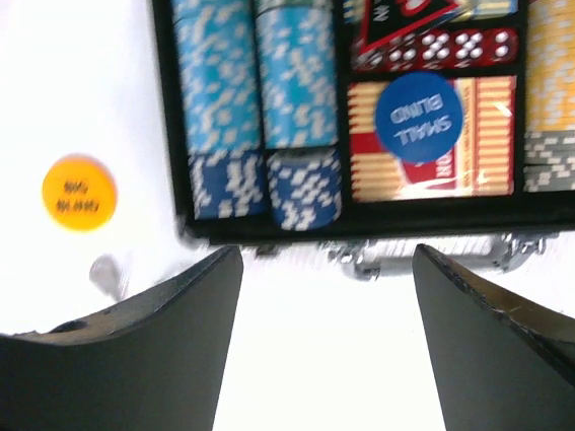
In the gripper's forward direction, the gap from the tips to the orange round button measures 89 millimetres.
